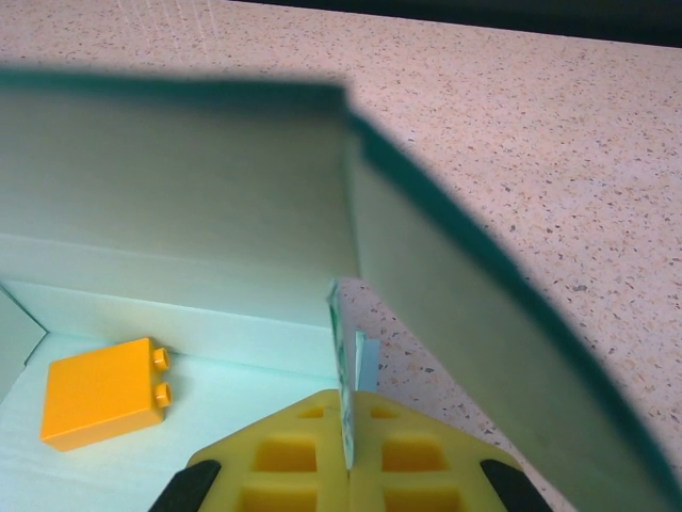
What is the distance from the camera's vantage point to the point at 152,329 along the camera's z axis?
16.7cm

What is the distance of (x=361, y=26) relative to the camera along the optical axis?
1.255 ft

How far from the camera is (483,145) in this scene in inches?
10.95

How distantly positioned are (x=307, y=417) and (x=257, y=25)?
0.398m

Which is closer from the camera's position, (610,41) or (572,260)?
(572,260)

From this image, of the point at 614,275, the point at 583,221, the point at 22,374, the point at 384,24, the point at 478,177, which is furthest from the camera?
the point at 384,24

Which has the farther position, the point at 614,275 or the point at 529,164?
the point at 529,164

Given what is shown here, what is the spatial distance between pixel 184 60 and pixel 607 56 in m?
0.358

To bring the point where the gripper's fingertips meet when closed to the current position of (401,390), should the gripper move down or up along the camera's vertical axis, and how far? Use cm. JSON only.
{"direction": "down", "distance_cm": 2.1}

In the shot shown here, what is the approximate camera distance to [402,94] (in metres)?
0.314

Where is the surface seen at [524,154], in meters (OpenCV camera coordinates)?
(0.120, -0.070, 0.273)

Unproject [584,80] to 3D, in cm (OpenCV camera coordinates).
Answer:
(19.2, -14.3, 32.8)

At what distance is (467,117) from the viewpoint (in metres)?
0.296

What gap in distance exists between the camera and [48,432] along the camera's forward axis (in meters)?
0.147

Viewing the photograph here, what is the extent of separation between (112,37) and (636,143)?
0.430 meters

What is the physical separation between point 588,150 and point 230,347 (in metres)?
0.259

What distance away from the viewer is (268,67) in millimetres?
336

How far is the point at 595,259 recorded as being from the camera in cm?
22.0

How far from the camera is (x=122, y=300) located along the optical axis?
0.152 meters

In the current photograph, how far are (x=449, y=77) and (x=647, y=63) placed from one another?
0.172 metres

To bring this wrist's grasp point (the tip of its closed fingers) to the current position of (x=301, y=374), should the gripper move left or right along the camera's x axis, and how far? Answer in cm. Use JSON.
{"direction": "left", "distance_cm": 1.9}

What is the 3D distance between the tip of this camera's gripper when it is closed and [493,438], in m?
0.100

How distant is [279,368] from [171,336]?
0.046 metres

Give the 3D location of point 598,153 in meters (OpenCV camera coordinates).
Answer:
(0.170, -0.071, 0.274)

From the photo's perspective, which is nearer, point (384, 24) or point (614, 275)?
point (614, 275)

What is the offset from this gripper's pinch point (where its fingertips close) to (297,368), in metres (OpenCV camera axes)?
(-0.020, 0.011, 0.082)

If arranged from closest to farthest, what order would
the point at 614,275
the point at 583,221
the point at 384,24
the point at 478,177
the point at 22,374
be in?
1. the point at 22,374
2. the point at 614,275
3. the point at 583,221
4. the point at 478,177
5. the point at 384,24
